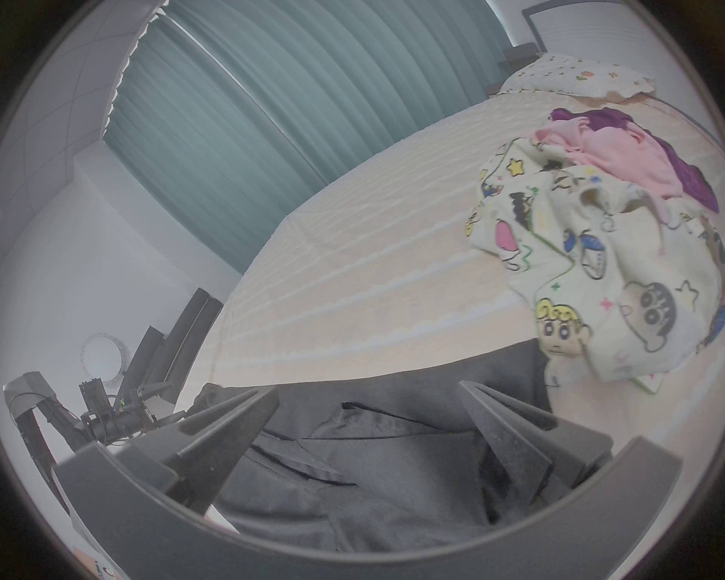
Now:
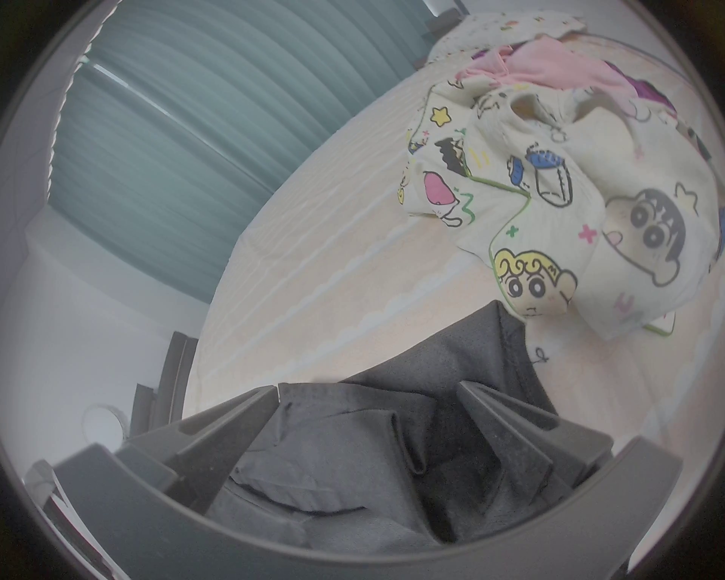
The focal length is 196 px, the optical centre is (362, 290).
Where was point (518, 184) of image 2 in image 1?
[568, 251]
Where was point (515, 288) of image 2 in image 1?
[549, 329]
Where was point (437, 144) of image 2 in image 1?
[511, 196]
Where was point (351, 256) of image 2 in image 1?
[411, 268]
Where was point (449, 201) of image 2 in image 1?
[513, 249]
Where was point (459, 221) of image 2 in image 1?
[517, 267]
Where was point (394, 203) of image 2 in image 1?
[458, 231]
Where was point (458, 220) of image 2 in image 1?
[516, 266]
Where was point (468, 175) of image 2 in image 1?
[530, 229]
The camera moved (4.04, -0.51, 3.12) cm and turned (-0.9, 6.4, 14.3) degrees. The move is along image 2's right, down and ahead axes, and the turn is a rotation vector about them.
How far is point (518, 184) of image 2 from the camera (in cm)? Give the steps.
Same point in image 1: (568, 251)
Lens distortion: too large to triangulate
Depth ≈ 8.8 cm
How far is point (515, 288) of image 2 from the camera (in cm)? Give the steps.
Same point in image 1: (549, 329)
Lens distortion: too large to triangulate
Depth ≈ 8.5 cm
